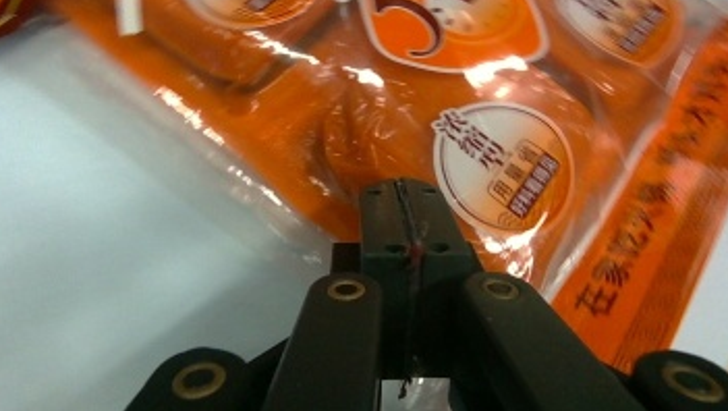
Question: Could you estimate how far the spot at pixel (635, 63) is from the camera (centimeters)?
Answer: It's about 13.2 cm away.

Question: Of the spot at pixel (310, 397) and the spot at pixel (714, 258), which one is farther from the camera?
Answer: The more distant is the spot at pixel (714, 258).

Question: How far does the camera sit from the spot at pixel (73, 378) (centimeters)?
Answer: It's 9.8 cm away.

Question: i need the depth for the spot at pixel (247, 279)
I need it in centimeters.
Answer: Its depth is about 11.2 cm.

